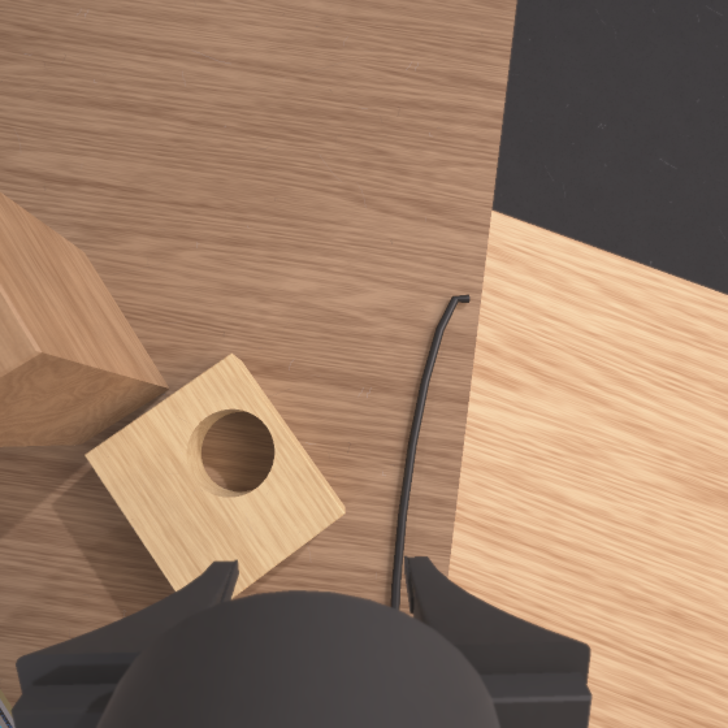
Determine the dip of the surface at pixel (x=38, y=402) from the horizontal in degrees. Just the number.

90

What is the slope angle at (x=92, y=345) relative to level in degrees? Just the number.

90

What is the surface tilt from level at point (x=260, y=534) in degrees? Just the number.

0

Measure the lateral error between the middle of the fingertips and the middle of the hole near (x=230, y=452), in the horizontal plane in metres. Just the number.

0.05

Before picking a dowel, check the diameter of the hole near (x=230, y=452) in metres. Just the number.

0.04

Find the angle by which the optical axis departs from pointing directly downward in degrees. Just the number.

8

